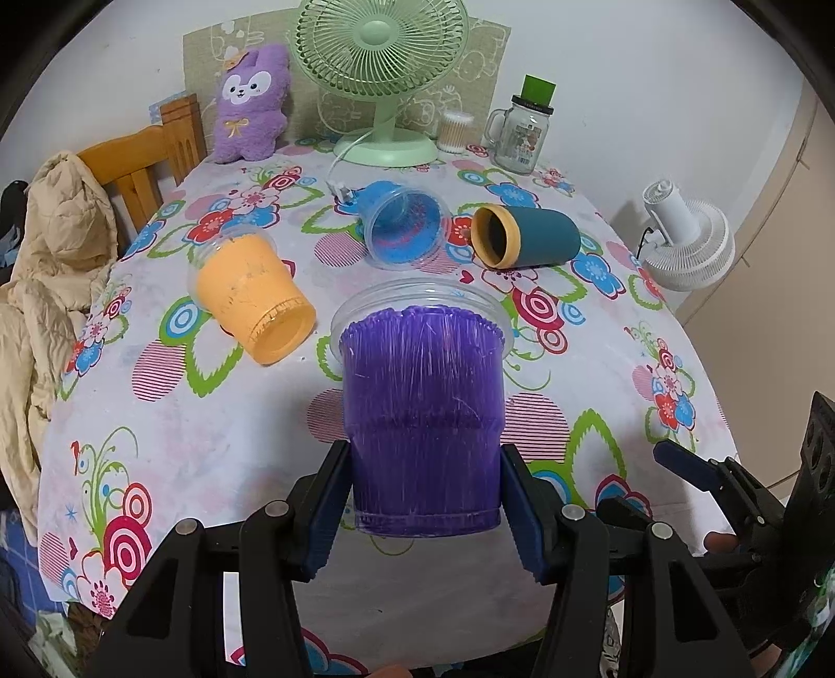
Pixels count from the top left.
Question: If a hook dragged the orange cup seen at (255, 299) horizontally until it lined up with the picture's centre, would it move right or left?
1) right
2) left
Answer: 1)

Question: To centre the orange cup seen at (255, 299) in view, should the wrist camera pan left or right?
1) left
2) right
Answer: 1)

Question: With two side-by-side cameras at this spot, which would have the smaller pixel offset between views: the blue cup seen at (404, 224) or the orange cup seen at (255, 299)?
1) the orange cup
2) the blue cup
Answer: 2)

Question: If a function returns true when its first argument is nearer the camera, does `check(the orange cup seen at (255, 299), the blue cup seen at (404, 224))` return true?
1) no
2) yes
Answer: 2)

Question: After applying np.flipud to the image, which would appear higher, the teal tumbler seen at (525, 237) or the purple cup seen at (424, 412)?
1) the purple cup
2) the teal tumbler
Answer: 1)

